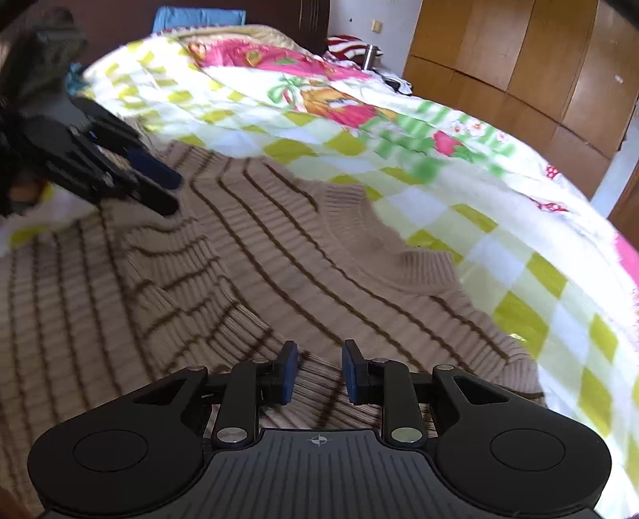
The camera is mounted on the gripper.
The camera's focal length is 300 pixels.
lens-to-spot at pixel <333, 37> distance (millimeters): 1258
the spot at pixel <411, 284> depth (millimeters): 236
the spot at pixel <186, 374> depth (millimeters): 80
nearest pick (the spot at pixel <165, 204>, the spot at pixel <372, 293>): spot at pixel <165, 204>
